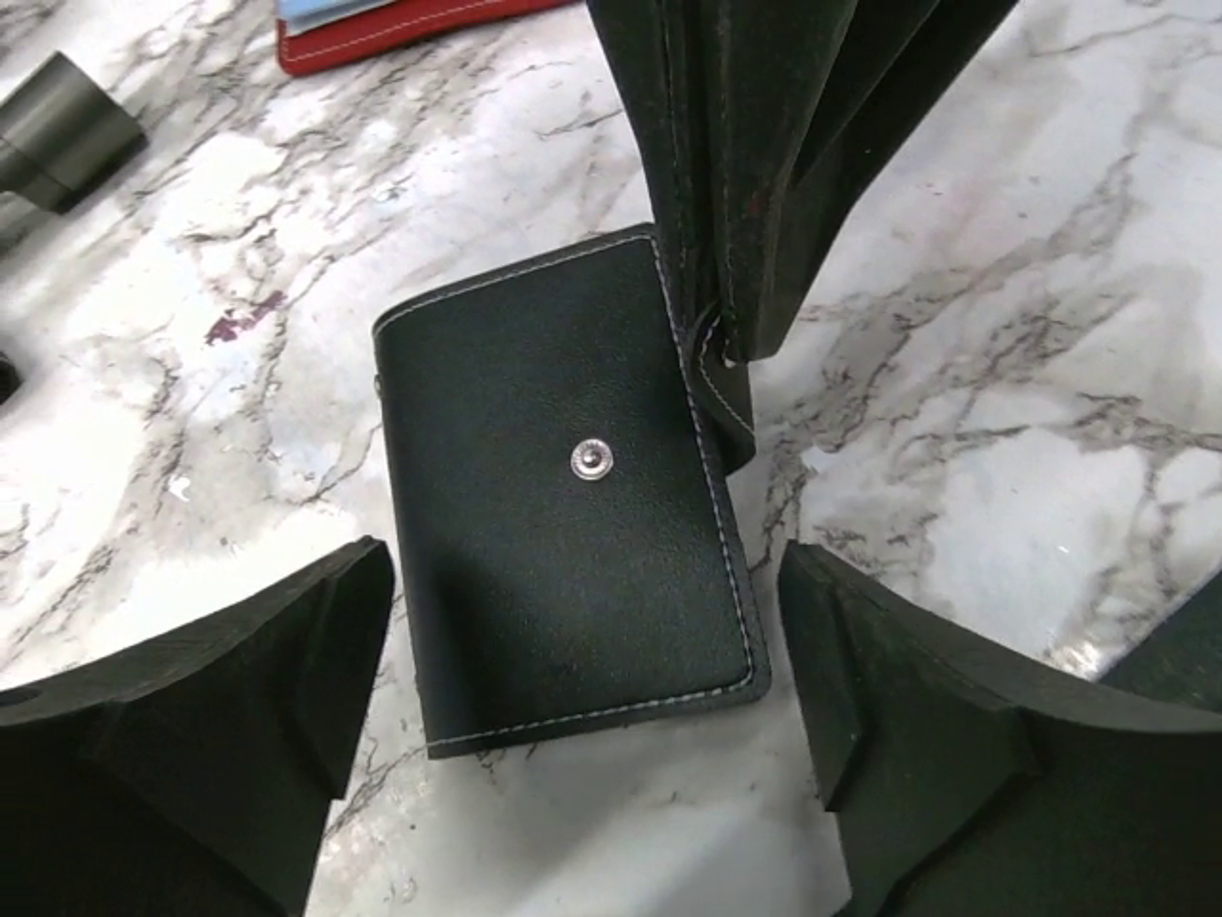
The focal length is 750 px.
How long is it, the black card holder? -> about 10.4 centimeters
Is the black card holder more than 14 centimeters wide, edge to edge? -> no
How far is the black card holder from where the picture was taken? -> about 15.0 centimeters
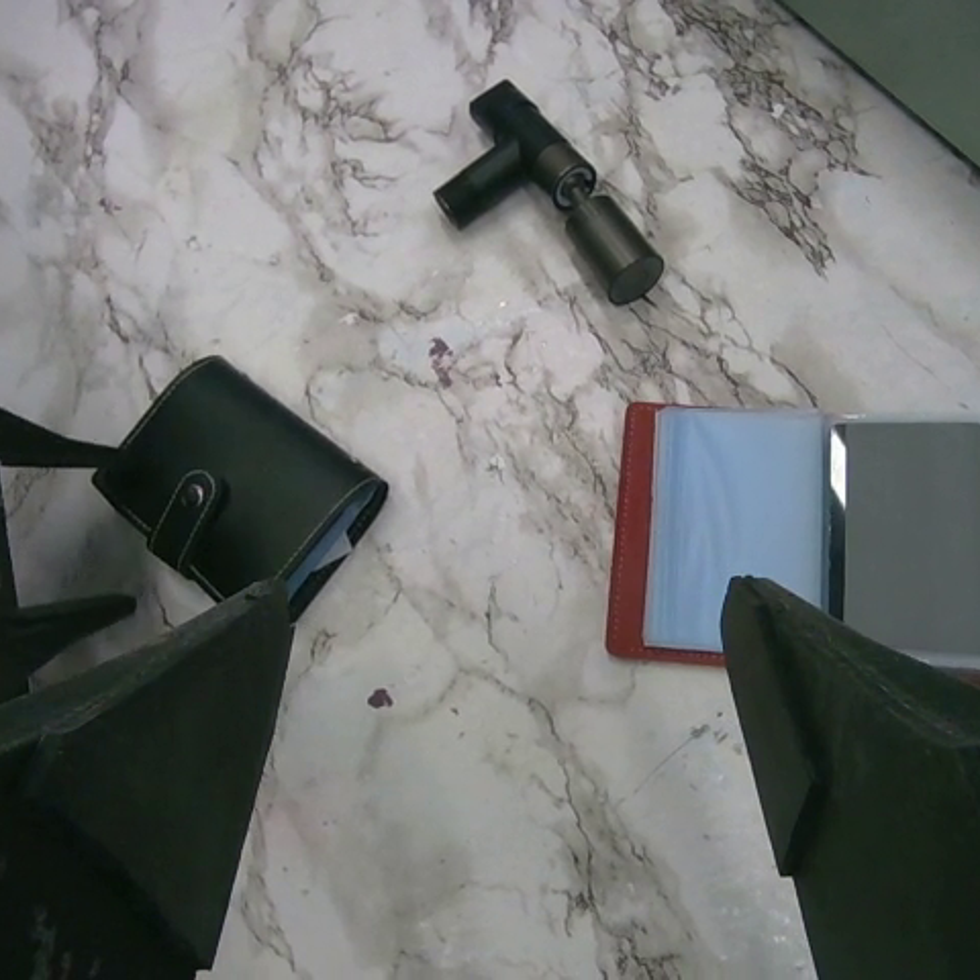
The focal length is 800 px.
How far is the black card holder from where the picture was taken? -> about 32.0 centimeters
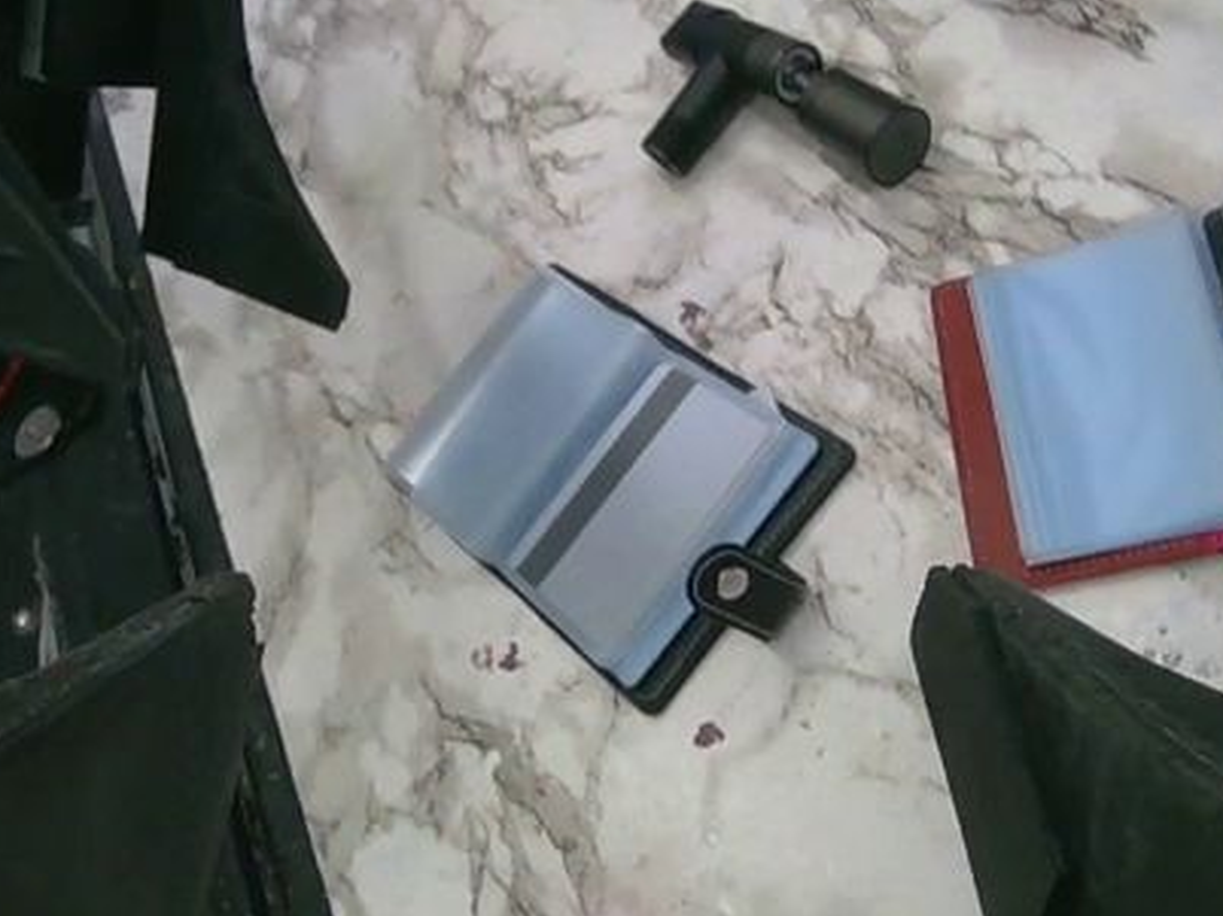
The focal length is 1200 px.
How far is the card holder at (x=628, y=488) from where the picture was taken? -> about 39.1 centimeters
